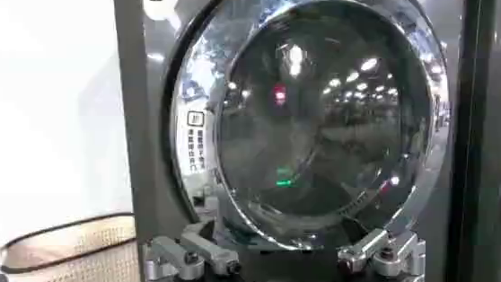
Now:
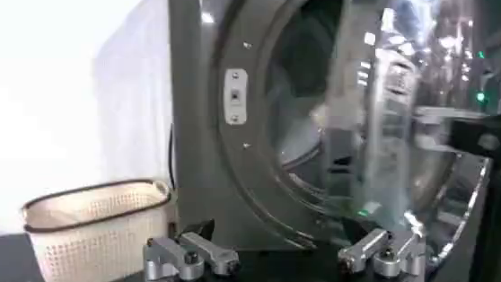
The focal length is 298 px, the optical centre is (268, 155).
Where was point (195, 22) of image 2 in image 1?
[140, 62]
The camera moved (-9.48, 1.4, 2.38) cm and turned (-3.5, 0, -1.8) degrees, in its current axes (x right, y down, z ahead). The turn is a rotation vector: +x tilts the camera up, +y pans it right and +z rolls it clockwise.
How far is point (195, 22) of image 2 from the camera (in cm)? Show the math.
Match in image 1: (140, 62)
Lens distortion: small
Corrected for the turn = (140, 62) rotated by (3.5, 0, 1.8) degrees = (141, 38)
Disparity in x = 141 - 195 = -54 px
Pixels from centre = 141 - 268 = -127 px
Depth = (focal length * move right - pixels from centre * move ahead) / disparity = (298 * (-9.48) - (-127) * 2.38) / (-54) = (-2825.04 - (-302.26)) / (-54) = -2522.78 / (-54) = 46.7 cm
